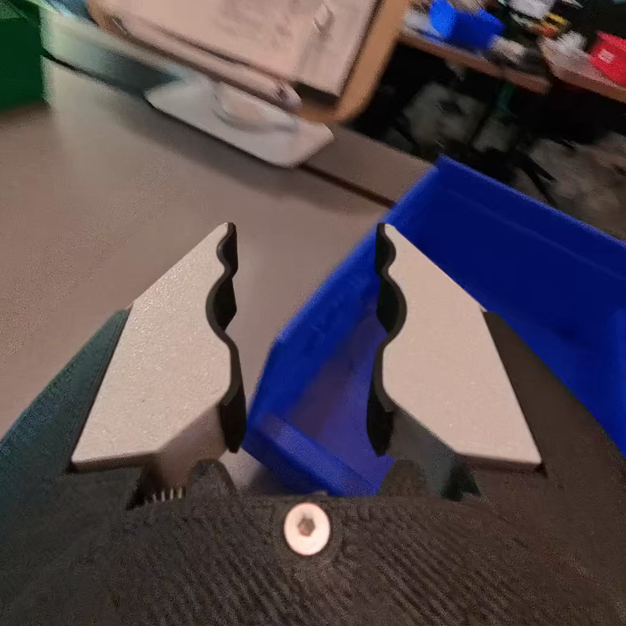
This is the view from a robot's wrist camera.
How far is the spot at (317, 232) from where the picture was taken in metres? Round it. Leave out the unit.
0.39
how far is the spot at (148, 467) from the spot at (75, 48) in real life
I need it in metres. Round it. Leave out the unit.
0.71
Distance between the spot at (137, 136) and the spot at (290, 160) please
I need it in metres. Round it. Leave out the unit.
0.18
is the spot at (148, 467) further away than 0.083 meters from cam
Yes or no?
no
